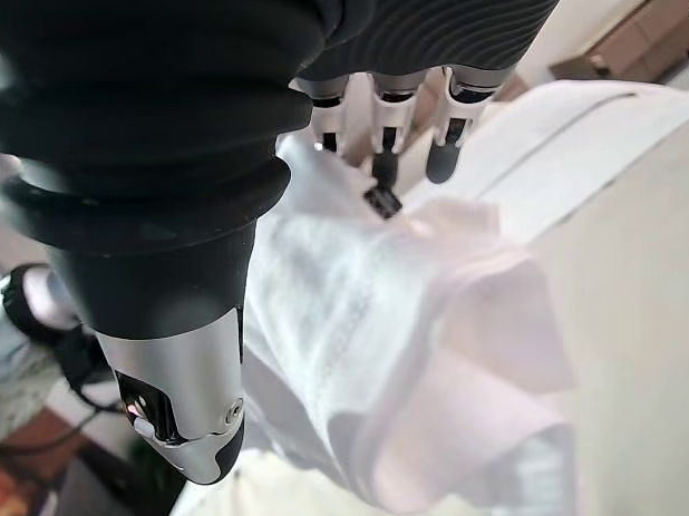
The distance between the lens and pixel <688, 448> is 33.1 cm.
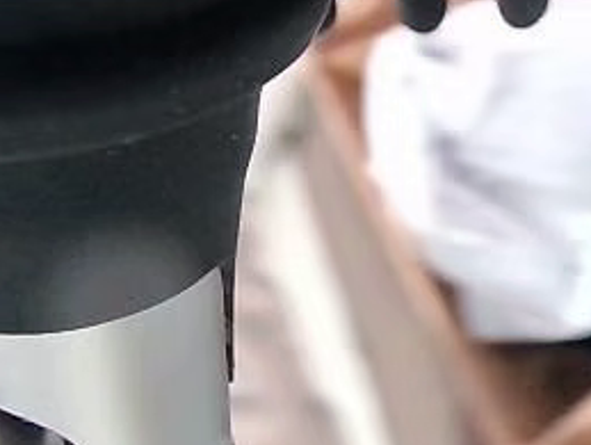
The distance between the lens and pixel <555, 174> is 39.6 cm.
